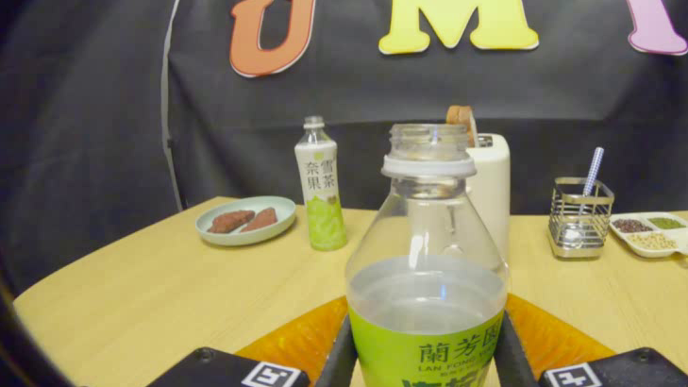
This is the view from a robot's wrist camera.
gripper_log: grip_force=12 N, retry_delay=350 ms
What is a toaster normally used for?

Toasting bread

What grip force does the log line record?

12 N

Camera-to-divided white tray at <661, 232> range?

260 millimetres

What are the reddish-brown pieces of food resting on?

A pale round plate

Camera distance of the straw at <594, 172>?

324 millimetres

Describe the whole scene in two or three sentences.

A gripper with orange pads holds or surrounds an open clear bottle with a green label, above a light wooden table. Behind it are a plate with reddish-brown pieces of food, a white and green bottle, a white appliance, a wire basket and a divided dish. A dark cloth hangs at the back with large colourful letters on it.

